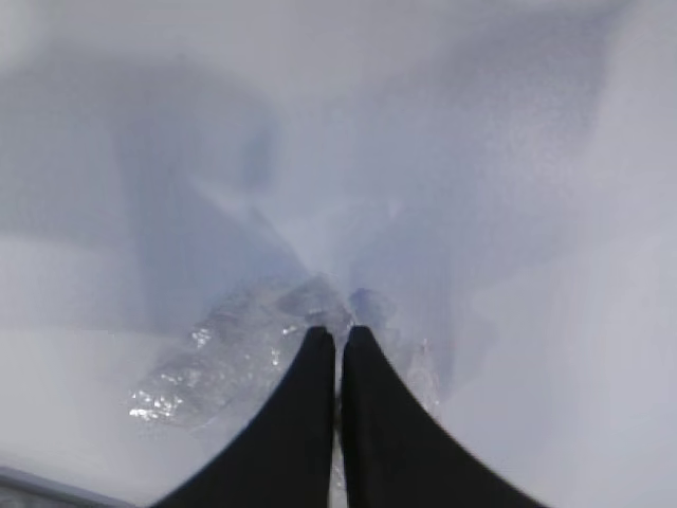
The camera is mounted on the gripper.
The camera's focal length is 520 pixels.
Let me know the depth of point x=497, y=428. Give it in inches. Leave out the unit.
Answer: 6.7
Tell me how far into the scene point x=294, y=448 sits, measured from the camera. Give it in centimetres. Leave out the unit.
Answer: 7.2
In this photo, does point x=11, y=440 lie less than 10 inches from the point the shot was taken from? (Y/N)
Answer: Y
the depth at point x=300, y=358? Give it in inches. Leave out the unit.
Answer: 4.0
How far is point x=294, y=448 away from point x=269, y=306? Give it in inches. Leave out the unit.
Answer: 2.3
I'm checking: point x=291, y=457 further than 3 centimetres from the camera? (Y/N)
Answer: Y
